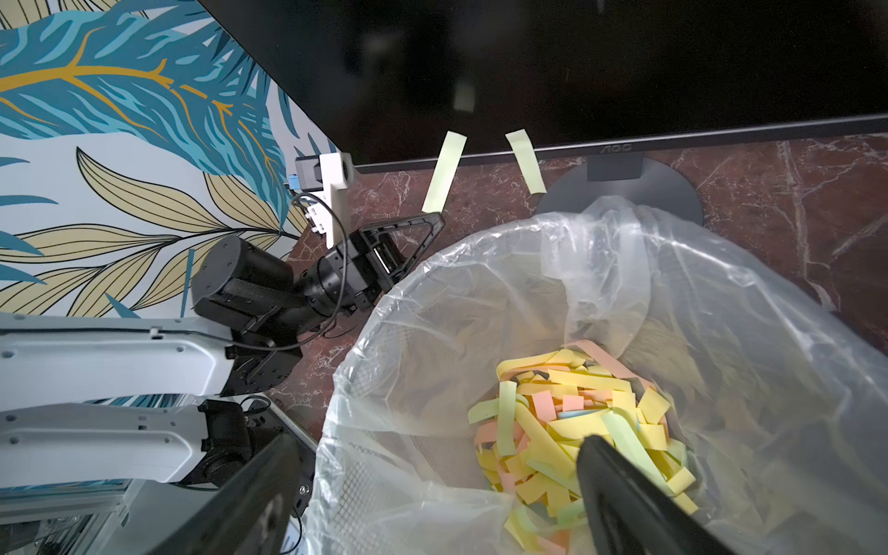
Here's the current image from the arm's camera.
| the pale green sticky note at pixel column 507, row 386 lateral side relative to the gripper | right |
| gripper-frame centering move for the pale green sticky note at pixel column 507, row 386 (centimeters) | 7.1 right, 15.5 down |
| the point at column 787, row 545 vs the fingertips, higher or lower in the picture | lower |
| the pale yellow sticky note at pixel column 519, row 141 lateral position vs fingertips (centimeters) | 7.6 right |
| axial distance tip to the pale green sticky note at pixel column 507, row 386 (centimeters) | 17.9 |
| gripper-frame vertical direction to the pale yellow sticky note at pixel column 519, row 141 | up |
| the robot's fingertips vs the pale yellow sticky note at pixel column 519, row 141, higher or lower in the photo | lower |
